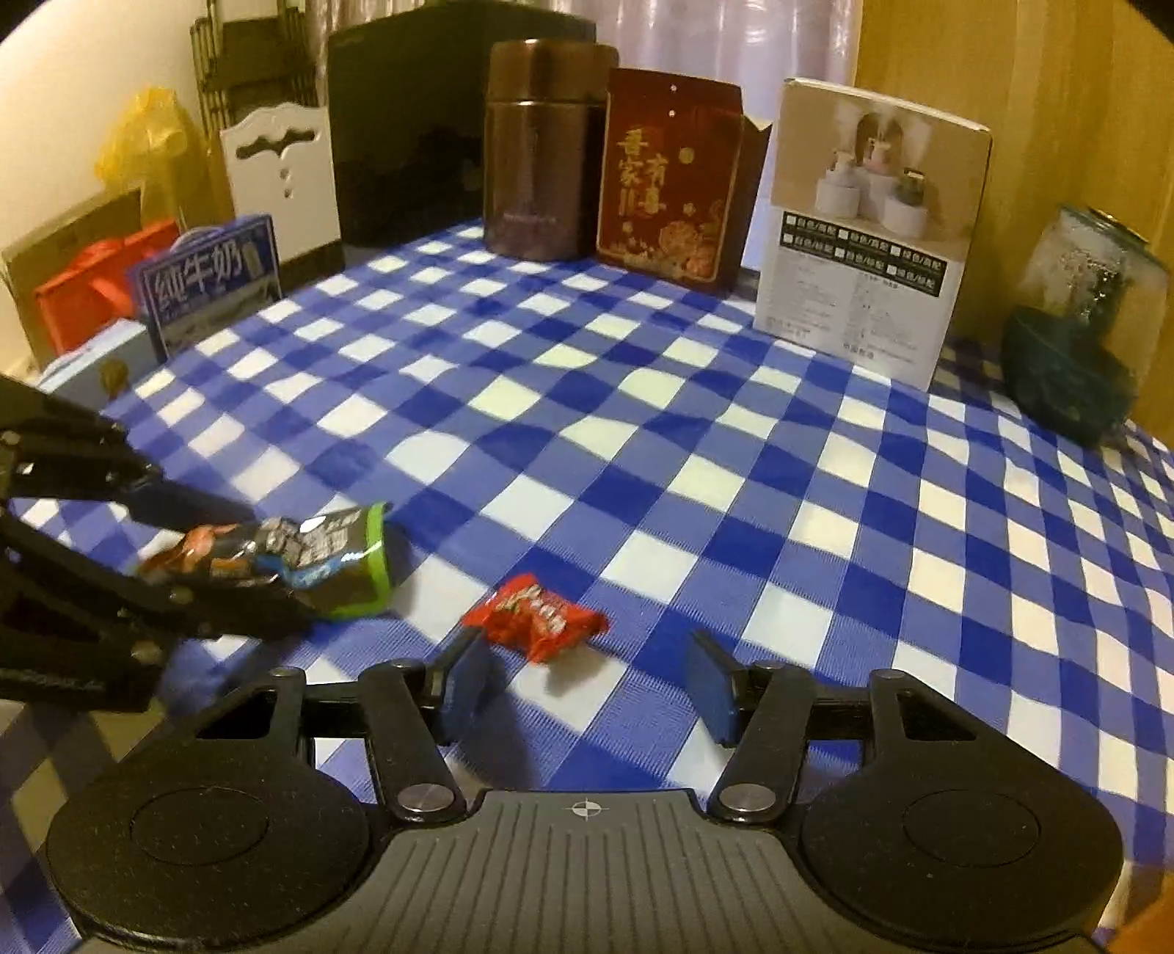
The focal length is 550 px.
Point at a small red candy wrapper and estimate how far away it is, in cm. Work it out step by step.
Position in the image: (523, 617)
Endpoints: (520, 650), (552, 593)
Apparent size = √((552 - 520)² + (650 - 593)²) = 65 px
Physical size ≈ 1.9 cm
Depth = focal length × physical size / apparent size = 550 × 1.9 / 65 = 16.1 cm
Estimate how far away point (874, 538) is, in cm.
20.3
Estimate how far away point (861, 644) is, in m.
0.166
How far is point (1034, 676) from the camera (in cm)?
14.9
